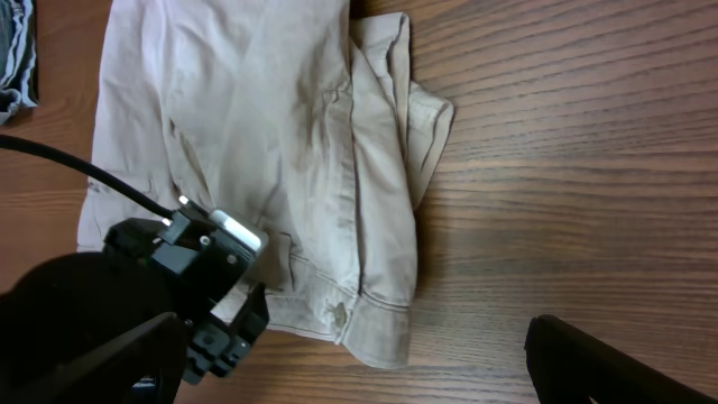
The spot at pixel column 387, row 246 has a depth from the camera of 0.271 metres.
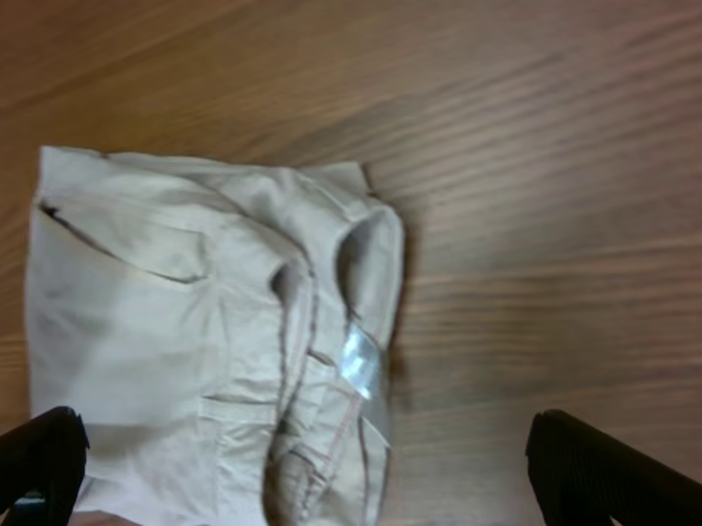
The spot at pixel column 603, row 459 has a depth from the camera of 0.076 metres.
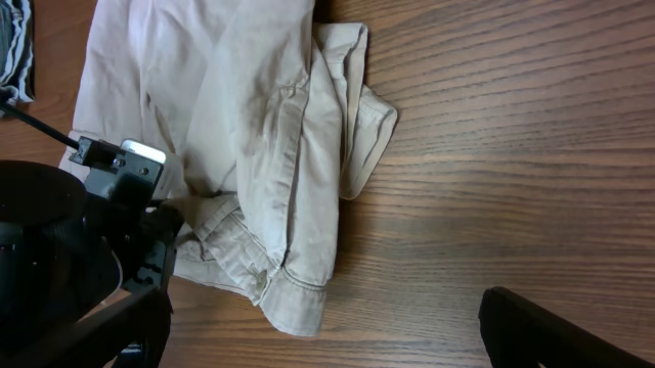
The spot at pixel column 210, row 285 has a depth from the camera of 0.383 metres.
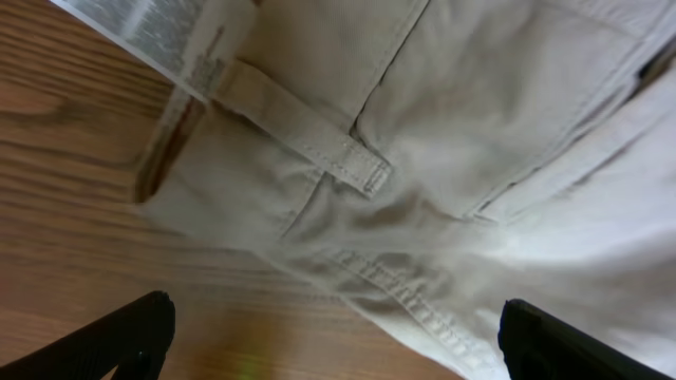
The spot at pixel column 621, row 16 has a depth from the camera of 0.090 metres.
